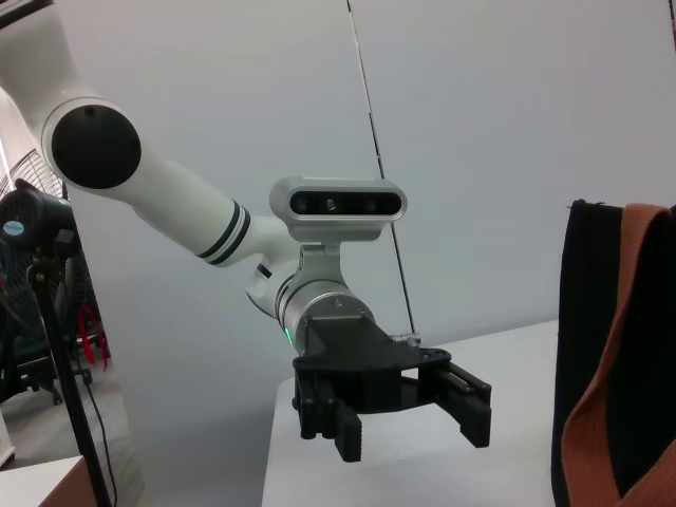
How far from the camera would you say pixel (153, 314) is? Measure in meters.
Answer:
approximately 0.851 m
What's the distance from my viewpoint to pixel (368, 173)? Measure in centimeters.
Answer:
approximately 84.1 cm
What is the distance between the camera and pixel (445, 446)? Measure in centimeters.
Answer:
approximately 58.6 cm
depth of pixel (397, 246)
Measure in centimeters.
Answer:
approximately 85.6 cm
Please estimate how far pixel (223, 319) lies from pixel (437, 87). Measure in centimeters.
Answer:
approximately 41.5 cm
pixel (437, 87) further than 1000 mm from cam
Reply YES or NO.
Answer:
NO
